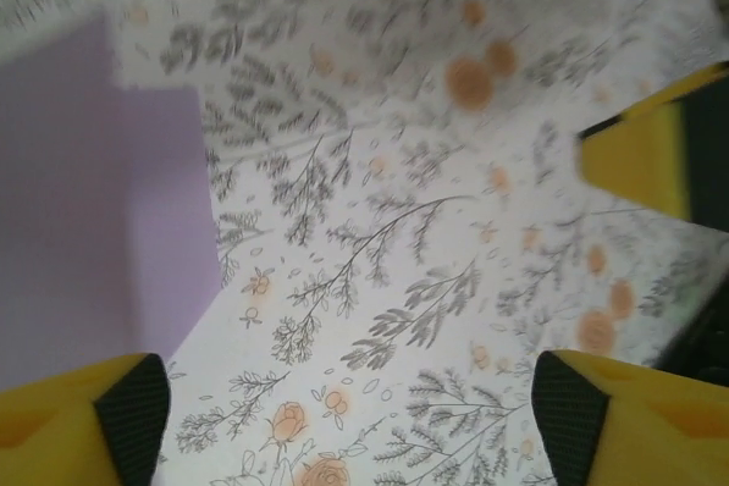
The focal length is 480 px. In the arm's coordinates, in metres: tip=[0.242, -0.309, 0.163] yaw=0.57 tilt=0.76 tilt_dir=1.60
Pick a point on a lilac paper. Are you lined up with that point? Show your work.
Lilac paper: at (98, 263)
Going straight down, the gripper lands at: (211, 324)
Offset right in the image ≈ -0.050 m
Offset up in the image ≈ 0.029 m
Image right, in the arm's axes = (cos(yaw), sin(yaw)) = (cos(0.57), sin(0.57)) = (0.842, 0.540)
Image up, in the arm's axes = (-sin(yaw), cos(yaw)) = (-0.540, 0.842)
Move = offset right × image right + offset up × image up = -0.050 × (0.842, 0.540) + 0.029 × (-0.540, 0.842) = (-0.058, -0.003) m
New position = tip + move = (0.242, -0.309) + (-0.058, -0.003) = (0.184, -0.312) m
Distance to move = √((-0.058)² + (-0.003)²) = 0.058 m
Lined up (within 0.02 m)? 0.058 ≥ 0.02, so no
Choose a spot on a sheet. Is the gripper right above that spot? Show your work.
Sheet: at (399, 65)
Going straight down, the gripper lands at: (211, 324)
Offset right in the image ≈ 0.110 m
Offset up in the image ≈ 0.154 m
Image right, in the arm's axes = (cos(yaw), sin(yaw)) = (cos(0.57), sin(0.57)) = (0.842, 0.540)
Image up, in the arm's axes = (-sin(yaw), cos(yaw)) = (-0.540, 0.842)
Move = offset right × image right + offset up × image up = 0.110 × (0.842, 0.540) + 0.154 × (-0.540, 0.842) = (0.009, 0.189) m
New position = tip + move = (0.242, -0.309) + (0.009, 0.189) = (0.251, -0.120) m
Distance to move = √(0.009² + 0.189²) = 0.189 m
Lined up (within 0.02 m)? 0.189 ≥ 0.02, so no
